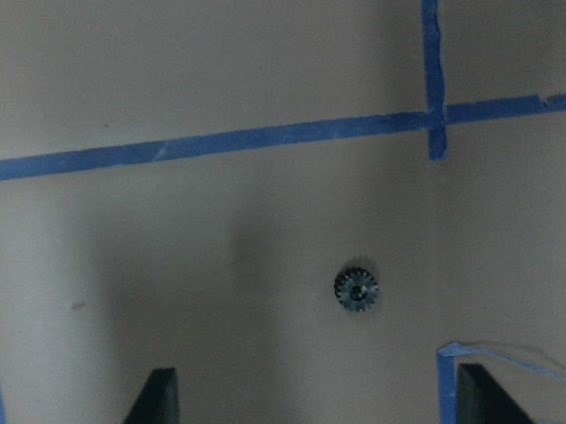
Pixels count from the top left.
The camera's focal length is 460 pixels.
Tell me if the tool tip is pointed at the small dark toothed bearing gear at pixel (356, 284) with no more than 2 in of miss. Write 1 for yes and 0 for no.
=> 1
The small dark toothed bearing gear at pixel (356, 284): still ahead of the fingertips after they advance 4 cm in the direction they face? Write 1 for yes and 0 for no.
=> 1
